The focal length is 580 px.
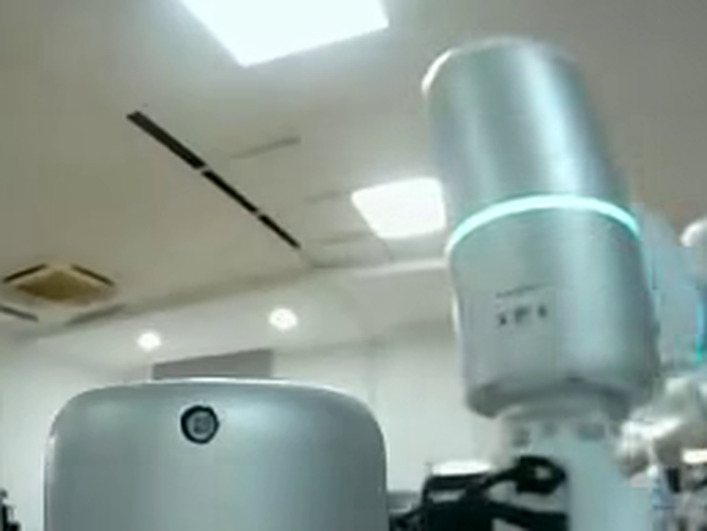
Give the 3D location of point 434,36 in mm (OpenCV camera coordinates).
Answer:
(358, -947, 2238)

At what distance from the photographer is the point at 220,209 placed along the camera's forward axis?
11.208 ft

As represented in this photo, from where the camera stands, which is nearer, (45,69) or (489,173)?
(489,173)

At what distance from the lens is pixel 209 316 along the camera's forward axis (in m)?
4.891

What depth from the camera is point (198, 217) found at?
136.97 inches

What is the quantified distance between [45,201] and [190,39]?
1.501 meters

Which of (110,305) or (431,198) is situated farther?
(110,305)

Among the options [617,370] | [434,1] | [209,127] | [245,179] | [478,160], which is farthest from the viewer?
[245,179]

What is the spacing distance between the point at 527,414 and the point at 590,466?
0.037 meters

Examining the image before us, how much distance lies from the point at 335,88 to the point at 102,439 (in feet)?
8.511

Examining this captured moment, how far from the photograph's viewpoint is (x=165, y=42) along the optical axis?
211.1cm

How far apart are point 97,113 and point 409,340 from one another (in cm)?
364.4

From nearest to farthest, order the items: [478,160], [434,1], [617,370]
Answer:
[617,370], [478,160], [434,1]

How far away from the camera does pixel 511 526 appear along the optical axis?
0.648 feet

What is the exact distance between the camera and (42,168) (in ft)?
8.887

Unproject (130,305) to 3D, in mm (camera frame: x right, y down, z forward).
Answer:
(-1897, 294, 4732)

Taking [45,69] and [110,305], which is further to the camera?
[110,305]

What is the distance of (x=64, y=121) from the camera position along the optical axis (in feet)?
7.933

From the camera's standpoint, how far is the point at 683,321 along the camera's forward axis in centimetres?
30.3

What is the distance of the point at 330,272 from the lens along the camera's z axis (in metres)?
4.413

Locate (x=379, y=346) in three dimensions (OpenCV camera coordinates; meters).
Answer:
(0.243, 0.745, 5.398)

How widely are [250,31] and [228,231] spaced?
1.894m

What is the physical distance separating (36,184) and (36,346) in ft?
9.214
